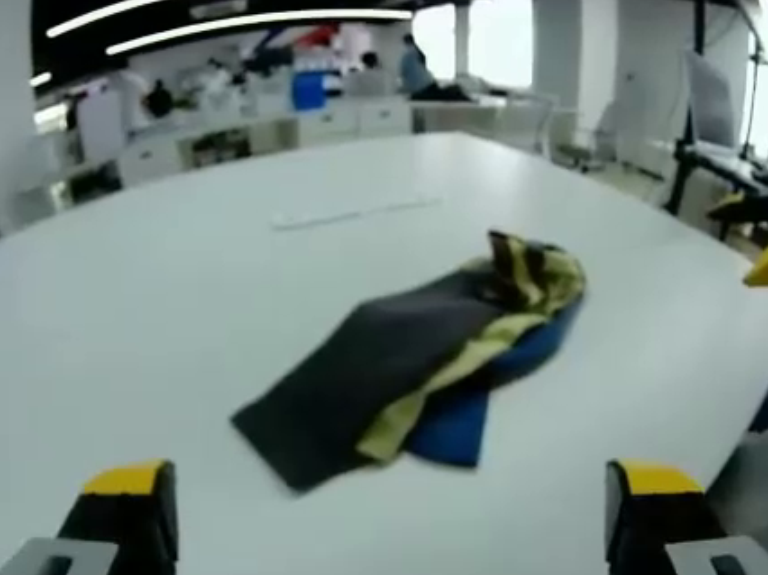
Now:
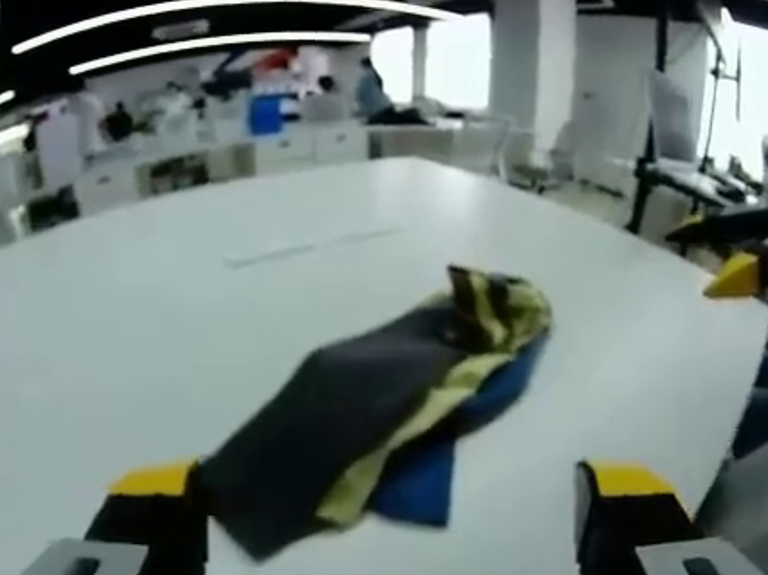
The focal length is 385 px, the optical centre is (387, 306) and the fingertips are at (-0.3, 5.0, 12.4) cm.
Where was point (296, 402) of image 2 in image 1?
[340, 350]
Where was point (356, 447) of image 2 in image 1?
[395, 390]
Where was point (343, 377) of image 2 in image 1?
[385, 328]
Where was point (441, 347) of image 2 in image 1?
[480, 304]
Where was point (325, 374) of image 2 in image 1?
[368, 324]
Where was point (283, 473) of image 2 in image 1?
[326, 412]
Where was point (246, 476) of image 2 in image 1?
[290, 416]
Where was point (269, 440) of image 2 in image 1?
[313, 383]
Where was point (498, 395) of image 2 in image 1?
[532, 353]
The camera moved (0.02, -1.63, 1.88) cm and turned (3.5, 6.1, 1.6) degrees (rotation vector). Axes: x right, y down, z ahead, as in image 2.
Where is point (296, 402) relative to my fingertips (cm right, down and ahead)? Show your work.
Same point in image 1: (340, 350)
Lens distortion: too large to triangulate
Depth ~ 25.6 cm
Right of the camera ~ -6.3 cm
Down from the camera ~ 6.7 cm
From the fingertips = (right, down, depth) - fingertips = (-6.3, 6.7, 25.6) - (-0.3, 5.0, 12.4) = (-6.0, 1.7, 13.2) cm
Is that point where the fingertips would close? no
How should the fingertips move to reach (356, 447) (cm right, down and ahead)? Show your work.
Same point in image 1: (395, 390)
Lens distortion: too large to triangulate
Depth ~ 21.9 cm
Right of the camera ~ -1.9 cm
Down from the camera ~ 8.5 cm
From the fingertips = (right, down, depth) - fingertips = (-1.9, 8.5, 21.9) - (-0.3, 5.0, 12.4) = (-1.6, 3.5, 9.5) cm
Is that point where the fingertips would close? no
